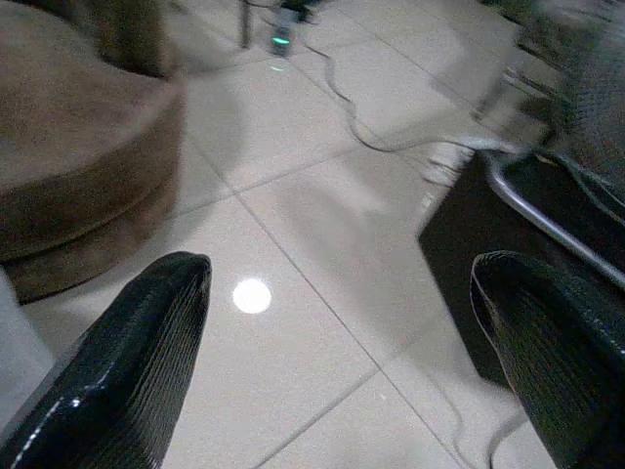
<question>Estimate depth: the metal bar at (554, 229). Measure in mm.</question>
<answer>around 694 millimeters</answer>
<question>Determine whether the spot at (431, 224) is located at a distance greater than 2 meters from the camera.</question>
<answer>no</answer>
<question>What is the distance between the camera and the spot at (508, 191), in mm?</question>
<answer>around 735 millimeters</answer>
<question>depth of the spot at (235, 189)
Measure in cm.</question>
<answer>around 110 centimeters</answer>
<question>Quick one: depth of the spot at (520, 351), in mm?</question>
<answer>around 82 millimeters</answer>
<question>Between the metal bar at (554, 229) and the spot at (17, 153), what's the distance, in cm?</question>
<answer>around 84 centimeters</answer>
